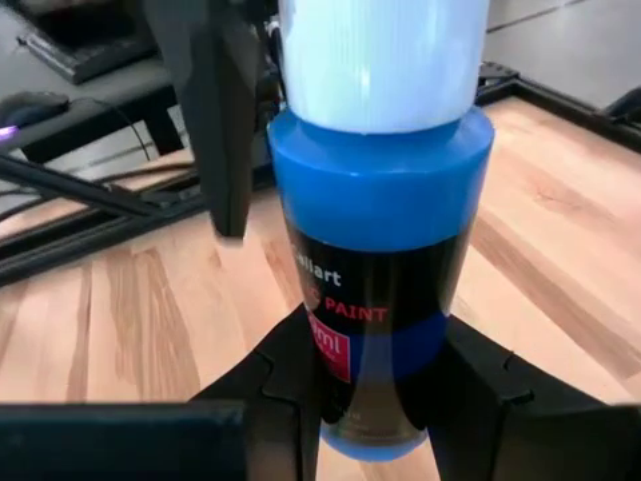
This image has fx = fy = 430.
Estimate the depth separation of pixel [546, 67] relative to pixel [156, 217]. (Unit: m) Roughly is fine. Leave out the unit.
=> 2.01
Estimate the depth separation of pixel [486, 94] relative to pixel [306, 227]. (Unit: m) Roughly is fine. Leave out the unit.
=> 0.52
Estimate the depth separation of pixel [144, 128] relative to pixel [558, 329]. (Unit: m) Roughly is fine. Leave out the unit.
=> 0.43
How far apart are pixel [546, 67] and pixel [486, 94] in real space, point to point? (Unit: m) Roughly is fine. Leave out the unit.
=> 2.36
the camera and pixel [366, 421] less than 0.1m apart? Return a boolean.
=> true
Q: distance between pixel [306, 227] and pixel [558, 329]? (Unit: m) Roughly is fine. Leave out the unit.
=> 0.32
How far would I have to move to get from pixel [156, 217] to pixel [144, 128] in a straight line? (Unit: m) Roughly is fine. Leave out the unit.
=> 0.32
